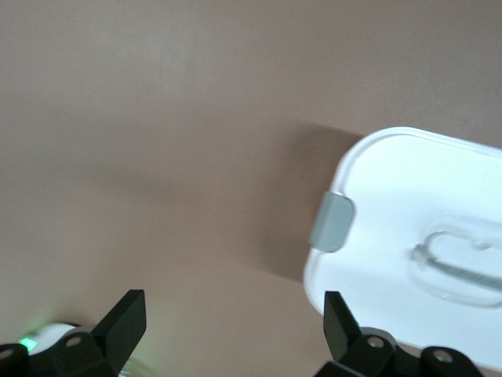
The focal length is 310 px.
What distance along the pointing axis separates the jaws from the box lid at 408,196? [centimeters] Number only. 15.6
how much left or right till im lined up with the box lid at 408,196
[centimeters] 17.1 to the right
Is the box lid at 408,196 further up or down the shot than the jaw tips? up
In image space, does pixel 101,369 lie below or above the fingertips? below
